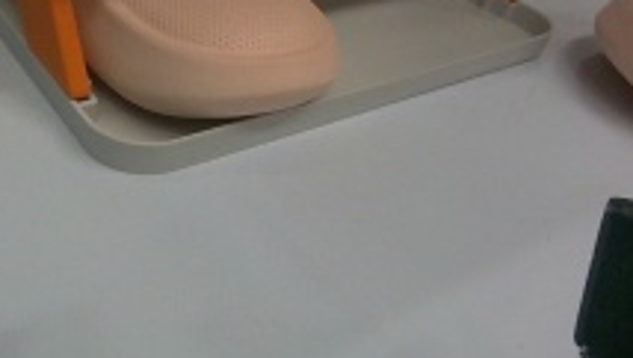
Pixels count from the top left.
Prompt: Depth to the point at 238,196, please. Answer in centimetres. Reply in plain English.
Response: Measured from the camera, the point at 238,196 is 20.1 cm away.

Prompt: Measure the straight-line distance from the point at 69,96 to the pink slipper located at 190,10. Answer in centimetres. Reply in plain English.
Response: Measured point to point, the point at 69,96 and the pink slipper located at 190,10 are 4.8 cm apart.

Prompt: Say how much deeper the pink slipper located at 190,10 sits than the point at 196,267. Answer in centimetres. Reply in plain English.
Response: From the viewpoint, the pink slipper located at 190,10 is farther than the point at 196,267 by approximately 3.2 cm.

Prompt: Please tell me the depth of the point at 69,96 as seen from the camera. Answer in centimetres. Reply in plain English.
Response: From the viewpoint of this photo, the point at 69,96 is 19.6 cm away.

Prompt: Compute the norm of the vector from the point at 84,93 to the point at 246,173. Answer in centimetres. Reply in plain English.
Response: The actual distance between the point at 84,93 and the point at 246,173 is close to 5.9 cm.

